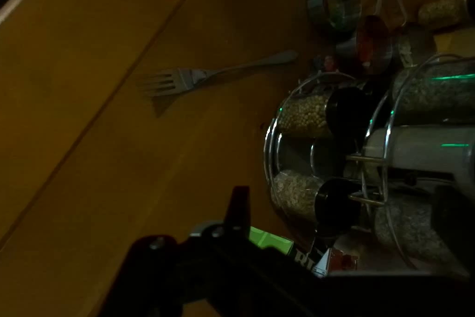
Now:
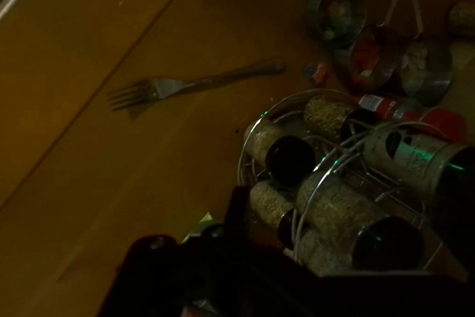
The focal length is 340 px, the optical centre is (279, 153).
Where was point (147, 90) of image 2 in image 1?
[173, 79]
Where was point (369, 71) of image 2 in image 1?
[368, 62]
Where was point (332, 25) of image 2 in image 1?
[332, 17]
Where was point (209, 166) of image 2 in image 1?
[239, 167]
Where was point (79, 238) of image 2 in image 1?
[104, 269]
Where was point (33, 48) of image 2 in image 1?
[55, 32]
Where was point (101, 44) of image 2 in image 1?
[125, 31]
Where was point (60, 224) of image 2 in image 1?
[81, 250]
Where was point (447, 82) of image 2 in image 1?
hidden
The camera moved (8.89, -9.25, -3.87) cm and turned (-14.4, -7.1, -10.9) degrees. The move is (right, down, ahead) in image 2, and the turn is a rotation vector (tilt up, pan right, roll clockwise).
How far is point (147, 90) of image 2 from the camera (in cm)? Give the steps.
Match in image 1: (173, 79)
Lens distortion: small
Corrected for the turn = (173, 79) rotated by (14.4, 7.1, 10.9) degrees = (235, -30)
Parallax in y = -30 − 90 = -120 px
Pixels from centre = -30 − 153 = -183 px
Depth = (focal length × move down − pixels from centre × move ahead) / parallax = (340 × (-9.25) − (-183) × (-3.87)) / (-120) = (-3145 − 708.21) / (-120) = -3853.21 / (-120) = 32.1 cm
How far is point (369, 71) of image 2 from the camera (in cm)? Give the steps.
Match in image 1: (368, 62)
Lens distortion: small
Corrected for the turn = (368, 62) rotated by (14.4, 7.1, 10.9) degrees = (454, -18)
Parallax in y = -18 − 71 = -89 px
Pixels from centre = -18 − 153 = -171 px
Depth = (focal length × move down − pixels from centre × move ahead) / parallax = (340 × (-9.25) − (-171) × (-3.87)) / (-89) = (-3145 − 661.77) / (-89) = -3806.77 / (-89) = 42.8 cm
